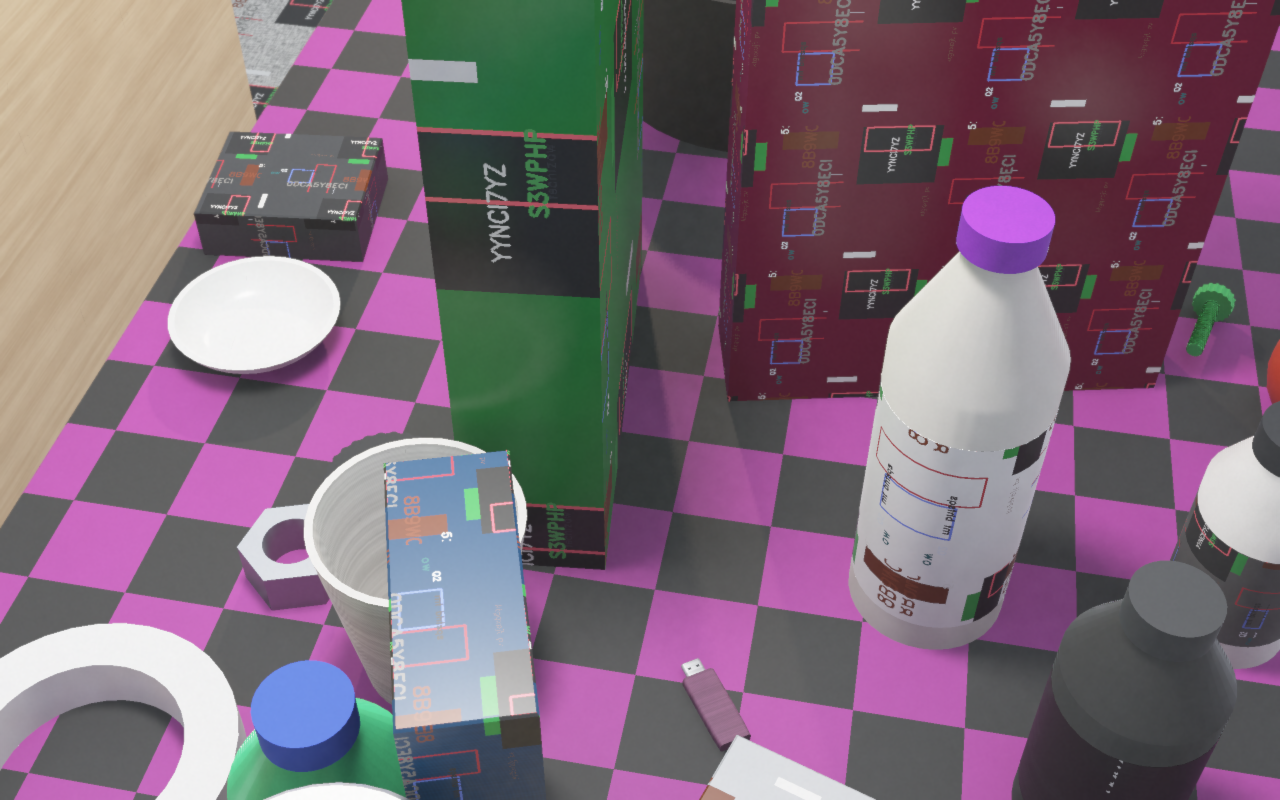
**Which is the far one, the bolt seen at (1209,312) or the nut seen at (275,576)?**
The bolt

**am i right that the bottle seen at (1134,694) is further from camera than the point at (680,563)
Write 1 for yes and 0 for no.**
0

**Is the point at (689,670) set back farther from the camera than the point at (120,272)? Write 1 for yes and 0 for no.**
0

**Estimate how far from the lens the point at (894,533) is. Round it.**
58 cm

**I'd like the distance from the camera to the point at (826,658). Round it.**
61 cm

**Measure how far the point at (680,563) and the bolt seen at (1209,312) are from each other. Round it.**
30 cm

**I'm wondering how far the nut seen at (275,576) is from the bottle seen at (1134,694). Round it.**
33 cm

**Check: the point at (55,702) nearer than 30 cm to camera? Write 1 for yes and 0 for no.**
0

